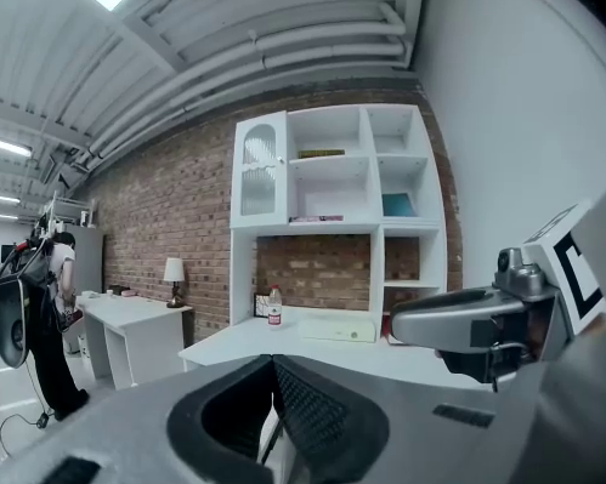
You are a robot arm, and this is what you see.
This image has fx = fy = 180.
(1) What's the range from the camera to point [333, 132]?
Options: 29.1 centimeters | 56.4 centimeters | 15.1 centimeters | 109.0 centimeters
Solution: 109.0 centimeters
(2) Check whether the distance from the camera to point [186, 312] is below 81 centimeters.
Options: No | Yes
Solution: No
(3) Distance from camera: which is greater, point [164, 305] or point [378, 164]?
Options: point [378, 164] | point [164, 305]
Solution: point [164, 305]
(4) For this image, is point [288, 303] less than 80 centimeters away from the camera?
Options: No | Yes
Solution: No
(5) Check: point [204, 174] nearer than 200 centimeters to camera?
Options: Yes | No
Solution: Yes
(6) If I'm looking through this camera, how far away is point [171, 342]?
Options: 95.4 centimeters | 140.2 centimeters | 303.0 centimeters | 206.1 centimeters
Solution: 95.4 centimeters
